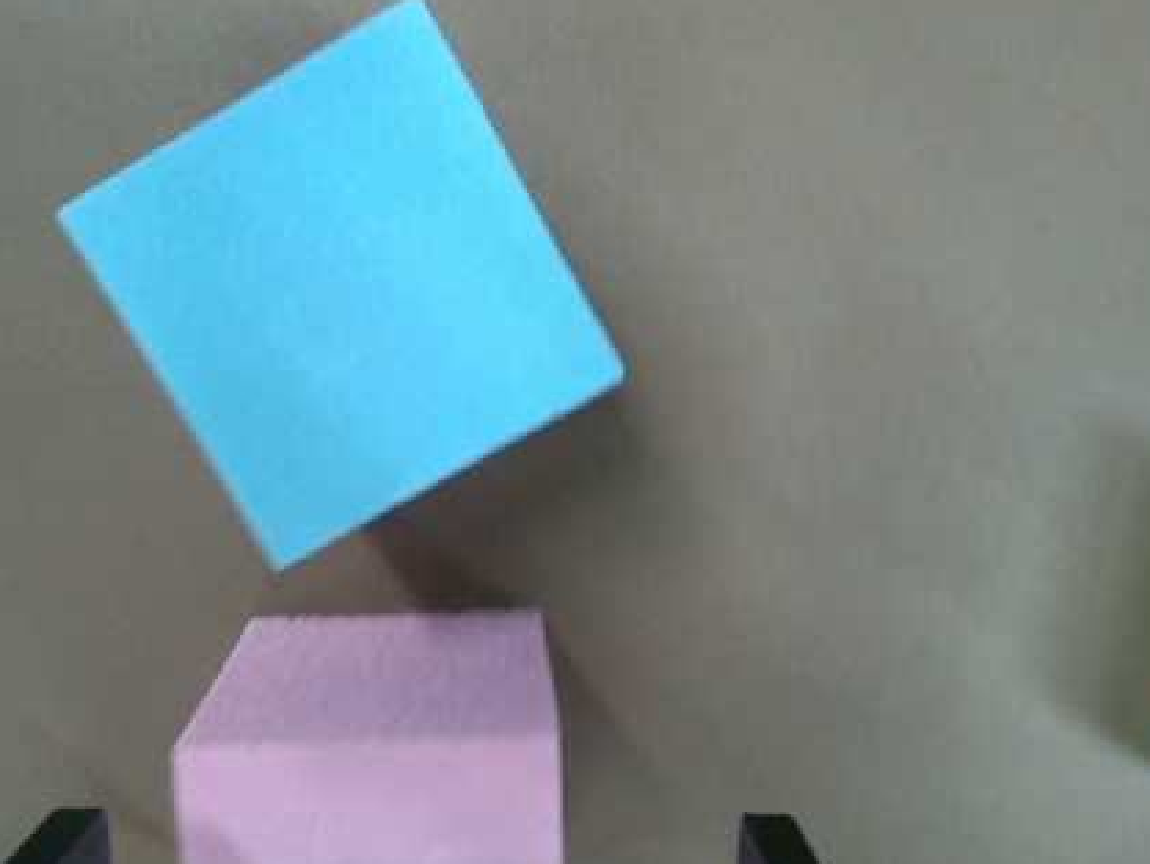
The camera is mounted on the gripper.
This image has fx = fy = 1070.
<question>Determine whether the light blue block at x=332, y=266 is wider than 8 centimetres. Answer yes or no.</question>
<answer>No</answer>
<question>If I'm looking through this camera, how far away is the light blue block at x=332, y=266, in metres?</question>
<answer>0.147 metres</answer>
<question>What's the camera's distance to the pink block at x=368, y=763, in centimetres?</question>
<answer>16.4 centimetres</answer>
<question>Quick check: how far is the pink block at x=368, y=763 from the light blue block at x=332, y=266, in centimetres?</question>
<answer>7.5 centimetres</answer>
